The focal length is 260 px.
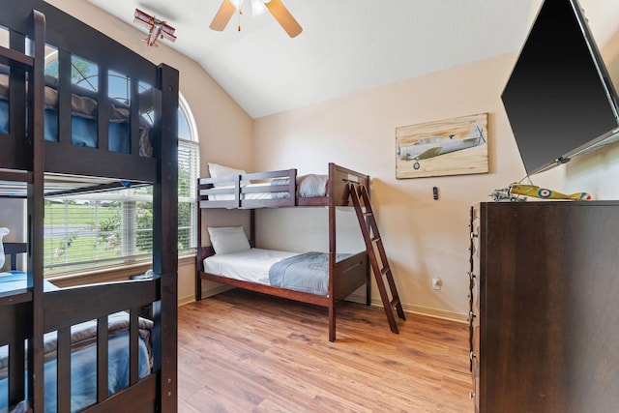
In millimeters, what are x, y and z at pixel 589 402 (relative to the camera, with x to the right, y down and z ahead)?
(922, 646, 850)

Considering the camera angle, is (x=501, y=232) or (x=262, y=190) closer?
(x=501, y=232)

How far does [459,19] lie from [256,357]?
10.9ft

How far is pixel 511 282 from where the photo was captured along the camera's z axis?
3.10 feet

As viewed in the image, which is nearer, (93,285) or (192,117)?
(93,285)

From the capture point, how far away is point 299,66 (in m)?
3.04

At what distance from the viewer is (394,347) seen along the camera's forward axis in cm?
214

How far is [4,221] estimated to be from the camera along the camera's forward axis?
6.16 ft

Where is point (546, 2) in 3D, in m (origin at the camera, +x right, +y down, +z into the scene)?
(0.99, -0.85, 1.07)

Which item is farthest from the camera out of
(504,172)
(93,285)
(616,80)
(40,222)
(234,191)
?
(234,191)

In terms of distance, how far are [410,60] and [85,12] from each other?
3.13 metres

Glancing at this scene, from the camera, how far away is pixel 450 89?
2695 millimetres

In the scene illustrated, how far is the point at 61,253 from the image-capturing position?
2297mm

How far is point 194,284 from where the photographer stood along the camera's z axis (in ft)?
10.8

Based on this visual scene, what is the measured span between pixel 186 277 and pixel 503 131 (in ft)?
12.5

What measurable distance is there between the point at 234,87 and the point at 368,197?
2.43 m

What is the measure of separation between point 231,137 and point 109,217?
6.04ft

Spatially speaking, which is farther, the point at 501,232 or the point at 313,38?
the point at 313,38

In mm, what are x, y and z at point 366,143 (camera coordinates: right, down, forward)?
(692, -769, 3160)

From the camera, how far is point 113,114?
35.7 inches

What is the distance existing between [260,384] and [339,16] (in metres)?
3.12

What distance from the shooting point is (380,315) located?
2.78 m

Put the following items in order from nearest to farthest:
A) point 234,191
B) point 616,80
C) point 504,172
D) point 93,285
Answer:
point 93,285 → point 616,80 → point 504,172 → point 234,191
